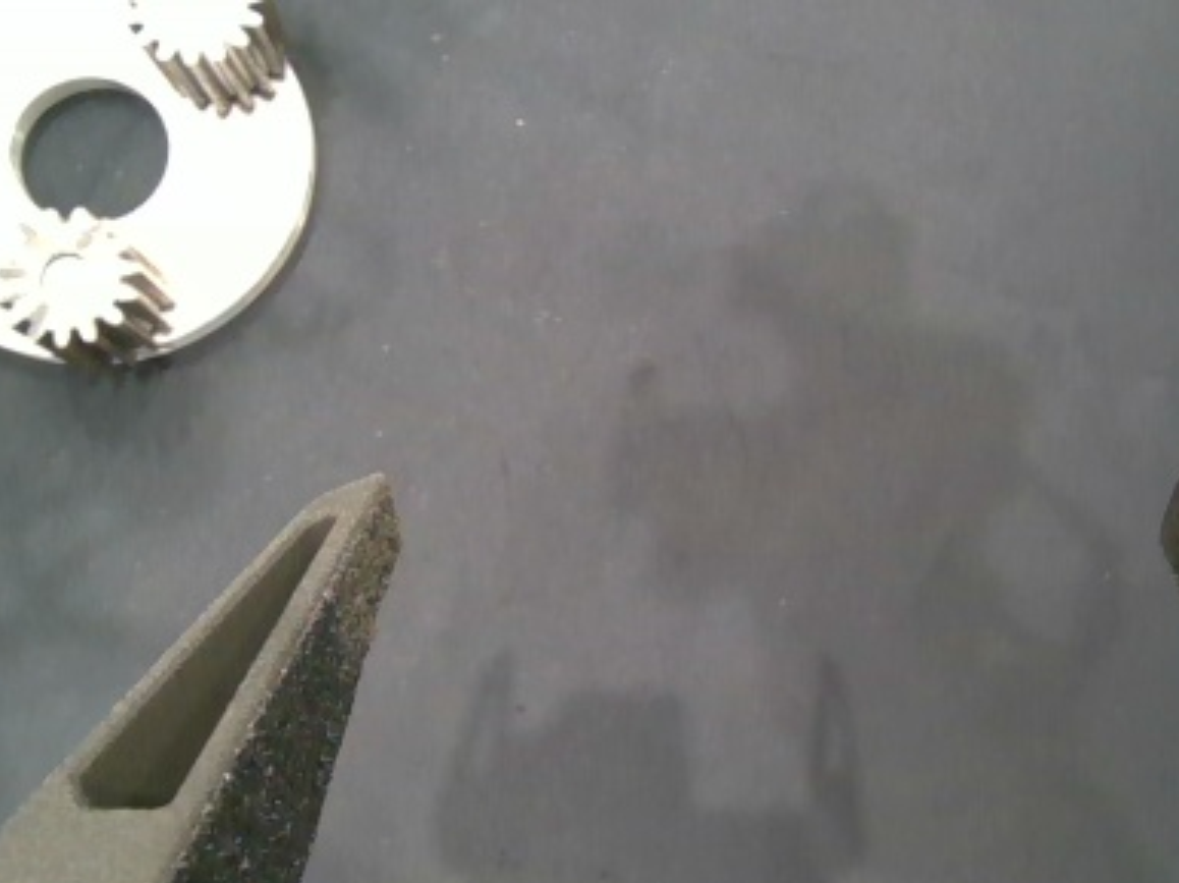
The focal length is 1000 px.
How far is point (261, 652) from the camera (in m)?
0.092
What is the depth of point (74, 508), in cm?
31.1
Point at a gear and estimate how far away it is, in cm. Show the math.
Pixel: (203, 62)
Endpoints: (154, 58), (285, 58)
Size in pixels = 285 − 154 = 131 px
Real size ≈ 3.8 cm
Distance = focal length × real size ÷ size in pixels = 1000 × 3.8 ÷ 131 = 29.0 cm
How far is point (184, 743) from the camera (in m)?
0.085
